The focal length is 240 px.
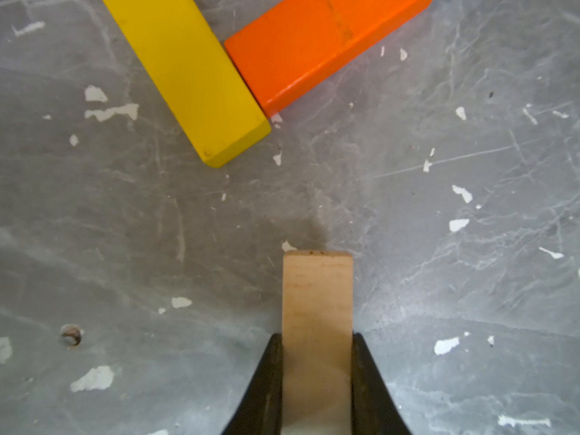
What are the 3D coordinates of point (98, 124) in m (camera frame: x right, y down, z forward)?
(-0.085, -0.039, 0.115)

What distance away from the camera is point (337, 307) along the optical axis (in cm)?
8.3

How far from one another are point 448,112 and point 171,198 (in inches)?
5.22

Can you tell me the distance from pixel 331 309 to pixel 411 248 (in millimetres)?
52

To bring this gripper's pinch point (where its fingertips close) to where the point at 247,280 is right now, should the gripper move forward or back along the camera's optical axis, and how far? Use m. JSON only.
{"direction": "forward", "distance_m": 0.018}

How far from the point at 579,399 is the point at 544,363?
2.5 cm

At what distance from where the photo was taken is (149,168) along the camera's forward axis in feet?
0.376

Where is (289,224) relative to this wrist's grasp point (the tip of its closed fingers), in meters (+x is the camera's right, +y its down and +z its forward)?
(-0.008, -0.045, 0.016)

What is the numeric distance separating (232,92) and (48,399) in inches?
5.96

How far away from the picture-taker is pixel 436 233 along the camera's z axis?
10.8 centimetres

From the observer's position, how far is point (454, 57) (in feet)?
0.342

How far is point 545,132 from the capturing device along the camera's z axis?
0.103 metres

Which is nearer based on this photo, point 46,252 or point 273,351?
point 273,351

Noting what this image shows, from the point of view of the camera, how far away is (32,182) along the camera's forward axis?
11.8 cm

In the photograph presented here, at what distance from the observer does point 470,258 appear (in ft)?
0.353

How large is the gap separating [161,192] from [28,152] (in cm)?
6.0

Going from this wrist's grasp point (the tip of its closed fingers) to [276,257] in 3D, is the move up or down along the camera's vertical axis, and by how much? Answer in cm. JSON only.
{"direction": "up", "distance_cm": 3.1}

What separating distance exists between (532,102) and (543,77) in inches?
0.48

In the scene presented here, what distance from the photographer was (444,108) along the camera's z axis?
10.6cm

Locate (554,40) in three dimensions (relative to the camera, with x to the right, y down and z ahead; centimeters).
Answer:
(12.4, -7.8, 10.1)

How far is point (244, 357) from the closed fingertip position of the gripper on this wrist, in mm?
37

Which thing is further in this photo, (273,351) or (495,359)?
(495,359)

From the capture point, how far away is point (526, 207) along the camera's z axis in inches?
4.15

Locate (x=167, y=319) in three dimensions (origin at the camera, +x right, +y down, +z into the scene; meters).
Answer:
(-0.055, 0.043, 0.117)

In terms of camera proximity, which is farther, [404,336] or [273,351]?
[404,336]
